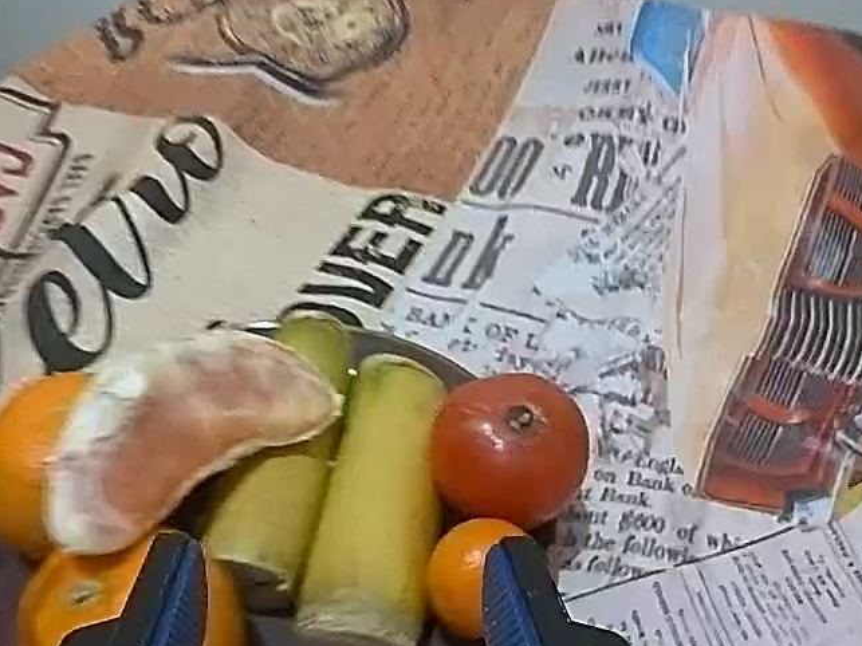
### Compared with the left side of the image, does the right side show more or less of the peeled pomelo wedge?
less

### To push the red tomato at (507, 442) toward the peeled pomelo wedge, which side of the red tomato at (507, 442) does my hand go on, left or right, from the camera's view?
right

